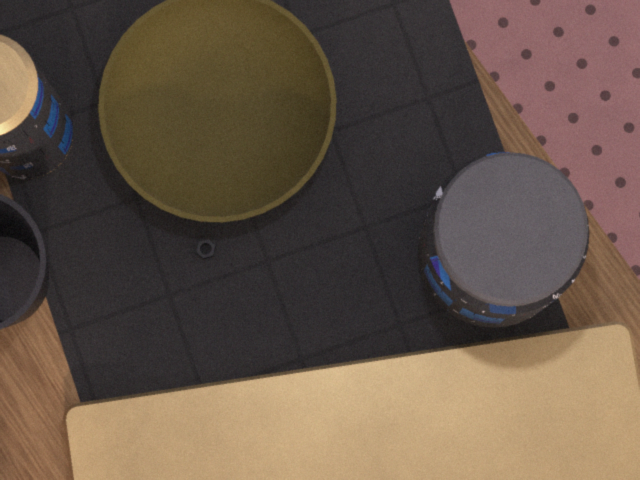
Input: Depth reading at the jar at (502, 239), in cm? Number only.
Output: 89.4
Input: How much distance separates the camera from the bowl at (217, 107), in cm? Number only.
Output: 101.2
Input: Identify the one closer to the camera: the surface at (221, 148) or the surface at (614, 88).
Output: surface at (221, 148)
Input: The surface at (43, 22) is how far from the camera, in cm? Number only.
Output: 102.3
Input: If I'm looking through this camera, how far away is the surface at (430, 395), in cm? Number only.
Output: 98.3
Input: How far would I have to move to get from the jar at (502, 239) to the bowl at (217, 107) in a straight line, in cm? Number only.
Output: 20.4
